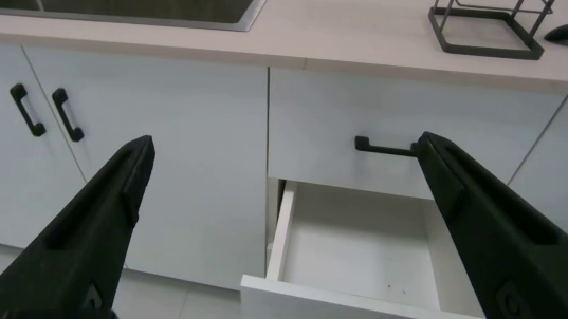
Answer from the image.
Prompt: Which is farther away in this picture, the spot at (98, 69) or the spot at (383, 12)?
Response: spot at (383, 12)

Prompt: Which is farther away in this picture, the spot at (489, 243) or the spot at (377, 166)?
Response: spot at (377, 166)

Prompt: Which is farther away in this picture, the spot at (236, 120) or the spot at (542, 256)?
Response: spot at (236, 120)

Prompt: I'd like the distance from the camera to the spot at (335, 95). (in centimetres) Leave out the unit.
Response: 48.6

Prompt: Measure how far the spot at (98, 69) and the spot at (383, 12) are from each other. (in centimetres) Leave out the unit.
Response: 47.0

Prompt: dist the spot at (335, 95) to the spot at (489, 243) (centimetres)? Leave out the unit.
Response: 40.8

